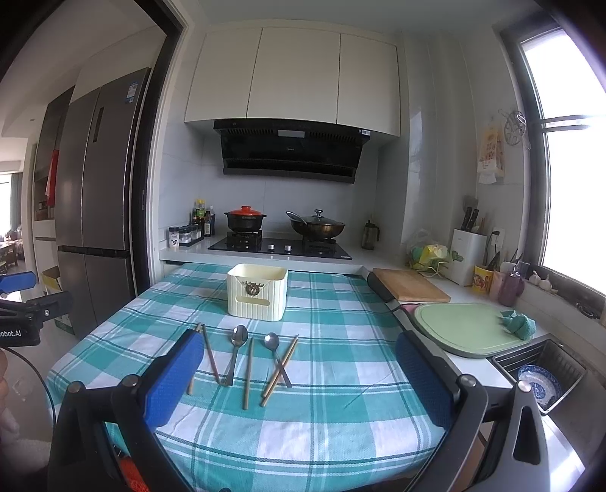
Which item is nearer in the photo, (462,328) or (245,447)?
(245,447)

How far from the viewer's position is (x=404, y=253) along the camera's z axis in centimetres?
116.0

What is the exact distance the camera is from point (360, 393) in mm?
386

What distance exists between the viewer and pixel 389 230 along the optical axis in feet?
4.310

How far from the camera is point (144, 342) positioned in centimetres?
44.6

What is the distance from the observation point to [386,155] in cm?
134.3

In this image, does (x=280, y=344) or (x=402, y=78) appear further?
(x=402, y=78)

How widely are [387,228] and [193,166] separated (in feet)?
4.287

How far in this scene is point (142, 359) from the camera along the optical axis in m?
0.389

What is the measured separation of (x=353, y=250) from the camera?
4.666ft

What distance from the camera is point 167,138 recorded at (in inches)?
36.72

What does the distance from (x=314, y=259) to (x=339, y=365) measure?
709 mm

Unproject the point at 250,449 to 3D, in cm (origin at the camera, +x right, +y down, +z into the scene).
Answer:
(-6.9, 27.1, 25.0)

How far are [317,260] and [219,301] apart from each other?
1.805 feet

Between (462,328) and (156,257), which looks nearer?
(462,328)

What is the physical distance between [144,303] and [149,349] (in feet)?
0.848

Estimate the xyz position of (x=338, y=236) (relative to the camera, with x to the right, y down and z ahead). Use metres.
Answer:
(0.280, -0.180, 1.632)

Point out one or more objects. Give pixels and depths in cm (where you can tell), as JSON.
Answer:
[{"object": "sink", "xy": [541, 375]}, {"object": "wooden board", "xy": [411, 290], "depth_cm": 73.4}, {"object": "green board", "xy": [466, 327], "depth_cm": 48.2}, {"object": "chopsticks", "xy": [248, 373], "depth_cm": 41.9}]
